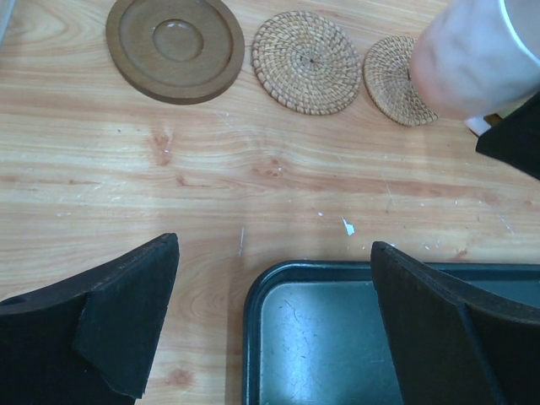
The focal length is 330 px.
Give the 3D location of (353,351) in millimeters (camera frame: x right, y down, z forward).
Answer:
(62, 116, 260)

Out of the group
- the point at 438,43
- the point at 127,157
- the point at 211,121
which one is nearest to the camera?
the point at 438,43

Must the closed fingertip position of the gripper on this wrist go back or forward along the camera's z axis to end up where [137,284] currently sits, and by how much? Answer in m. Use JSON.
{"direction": "back", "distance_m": 0.043}

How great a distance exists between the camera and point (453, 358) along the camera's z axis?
79mm

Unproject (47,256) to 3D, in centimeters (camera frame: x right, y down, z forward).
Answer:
(-15.5, 3.5, 22.1)

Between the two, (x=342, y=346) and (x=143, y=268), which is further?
(x=342, y=346)

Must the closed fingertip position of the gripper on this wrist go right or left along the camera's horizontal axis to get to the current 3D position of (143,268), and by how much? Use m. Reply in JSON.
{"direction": "left", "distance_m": 0.044}

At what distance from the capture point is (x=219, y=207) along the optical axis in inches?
10.19

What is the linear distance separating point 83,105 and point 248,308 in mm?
196

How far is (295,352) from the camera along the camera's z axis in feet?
0.816

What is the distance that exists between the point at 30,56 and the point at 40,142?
69mm

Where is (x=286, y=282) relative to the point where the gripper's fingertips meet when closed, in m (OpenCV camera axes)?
(0.010, 0.041, 0.108)

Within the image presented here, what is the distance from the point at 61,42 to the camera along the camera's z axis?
254 mm

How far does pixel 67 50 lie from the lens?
0.832 feet

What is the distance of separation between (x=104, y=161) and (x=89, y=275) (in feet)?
0.567

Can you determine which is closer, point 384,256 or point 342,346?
point 384,256

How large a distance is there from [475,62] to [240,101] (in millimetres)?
173

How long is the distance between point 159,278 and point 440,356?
9.8cm

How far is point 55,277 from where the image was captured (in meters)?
0.220

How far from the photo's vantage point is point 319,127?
0.297 metres

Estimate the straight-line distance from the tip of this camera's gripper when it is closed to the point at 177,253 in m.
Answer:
0.044

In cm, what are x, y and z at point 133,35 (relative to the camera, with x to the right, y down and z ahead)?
(-11.3, -13.6, 26.1)

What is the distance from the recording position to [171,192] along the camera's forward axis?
252 mm

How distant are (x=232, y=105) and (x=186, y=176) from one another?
7.5 centimetres

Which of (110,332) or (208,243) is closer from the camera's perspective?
(110,332)

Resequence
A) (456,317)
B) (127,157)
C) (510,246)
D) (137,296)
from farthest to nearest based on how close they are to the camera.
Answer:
(510,246) > (127,157) > (137,296) > (456,317)

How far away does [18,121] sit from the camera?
0.234 metres
